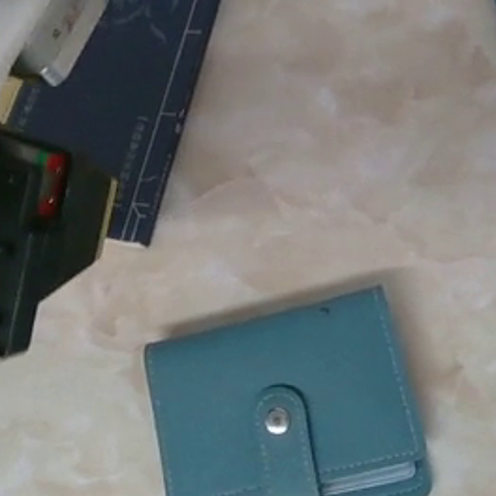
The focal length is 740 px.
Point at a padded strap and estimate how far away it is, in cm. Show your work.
Location: (282, 423)
Opposite edges: (262, 462), (310, 454)
Span in the image = √((310 − 262)² + (462 − 454)²) = 49 px
Real span ≈ 1.9 cm
Distance from the camera = focal length × real span ÷ span in the image = 740 × 1.9 ÷ 49 = 28.7 cm
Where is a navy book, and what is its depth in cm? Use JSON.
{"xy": [119, 109], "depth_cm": 37.6}
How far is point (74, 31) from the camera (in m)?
0.247
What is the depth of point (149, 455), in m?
0.312
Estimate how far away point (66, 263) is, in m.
0.249
